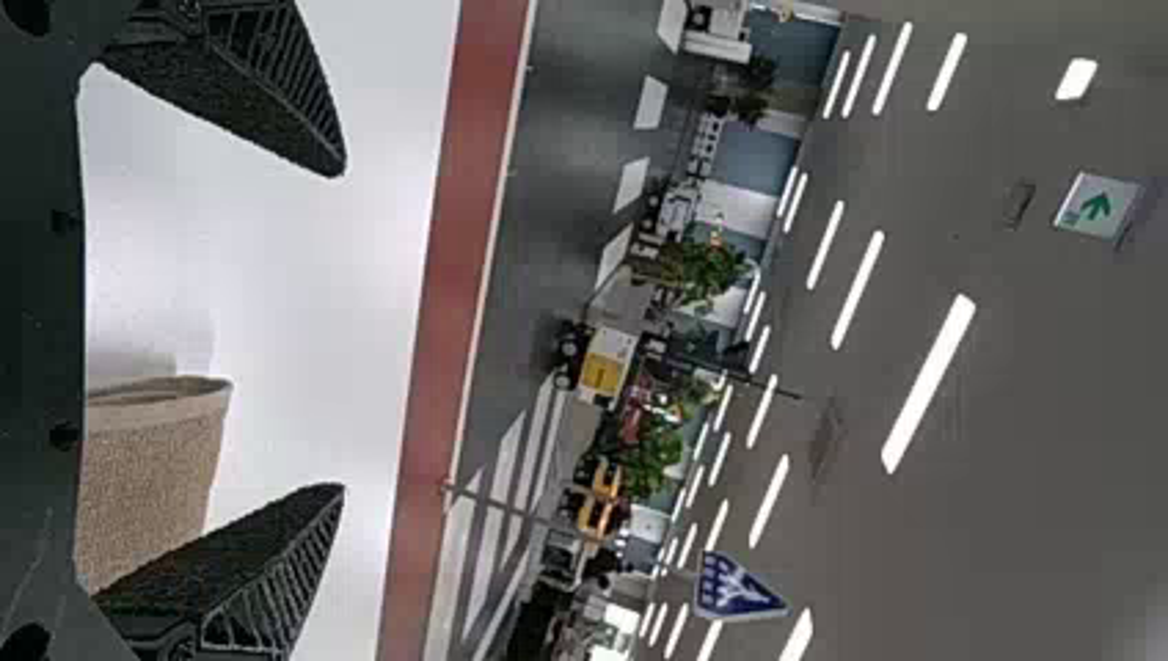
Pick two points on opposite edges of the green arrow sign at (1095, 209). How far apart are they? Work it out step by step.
Actual size: about 23.7 cm
Edges: (1090, 235), (1102, 176)
Size in pixels = sqrt((1102 - 1090)^2 + (235 - 176)^2) = 60 px
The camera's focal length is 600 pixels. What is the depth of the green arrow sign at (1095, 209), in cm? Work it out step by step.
Distance from the camera = focal length * actual size / size in pixels = 600 * 23.7 / 60 = 237.0 cm
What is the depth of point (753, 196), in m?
14.52
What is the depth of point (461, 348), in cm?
330.0
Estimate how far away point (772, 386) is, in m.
8.61
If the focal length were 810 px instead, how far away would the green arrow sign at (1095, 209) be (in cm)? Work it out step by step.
Distance from the camera = focal length * actual size / size in pixels = 810 * 23.7 / 60 = 319.9 cm
